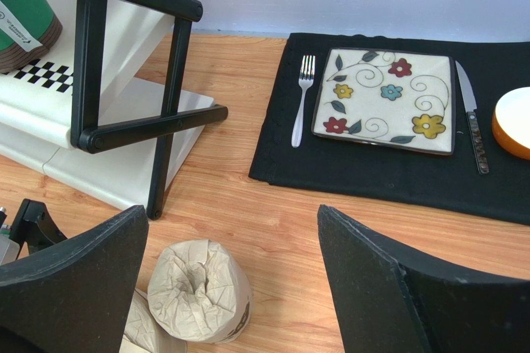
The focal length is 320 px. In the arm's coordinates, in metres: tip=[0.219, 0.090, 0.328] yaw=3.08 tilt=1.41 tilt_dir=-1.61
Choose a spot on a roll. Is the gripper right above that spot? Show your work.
Roll: at (198, 288)
Spot straight below the gripper: (266, 307)
Error right in the image ≈ -0.066 m
Error up in the image ≈ 0.006 m
Image right, in the arm's axes = (cos(yaw), sin(yaw)) = (cos(3.08), sin(3.08)) = (-0.998, 0.062)
Image up, in the arm's axes = (-sin(yaw), cos(yaw)) = (-0.062, -0.998)
Move = error right × image right + error up × image up = -0.066 × (-0.998, 0.062) + 0.006 × (-0.062, -0.998) = (0.065, -0.010) m
Goal = tip + move = (0.219, 0.090) + (0.065, -0.010) = (0.284, 0.080) m
Length of the move = √(0.065² + (-0.010)²) = 0.066 m
Lined up (within 0.02 m)? 0.066 ≥ 0.02, so no
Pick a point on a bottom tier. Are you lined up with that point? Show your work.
Bottom tier: at (109, 174)
Spot straight below the gripper: (266, 307)
Error right in the image ≈ -0.251 m
Error up in the image ≈ 0.210 m
Image right, in the arm's axes = (cos(yaw), sin(yaw)) = (cos(3.08), sin(3.08)) = (-0.998, 0.062)
Image up, in the arm's axes = (-sin(yaw), cos(yaw)) = (-0.062, -0.998)
Move = error right × image right + error up × image up = -0.251 × (-0.998, 0.062) + 0.210 × (-0.062, -0.998) = (0.237, -0.225) m
Goal = tip + move = (0.219, 0.090) + (0.237, -0.225) = (0.456, -0.135) m
Length of the move = √(0.237² + (-0.225)²) = 0.327 m
Lined up (within 0.02 m)? 0.327 ≥ 0.02, so no
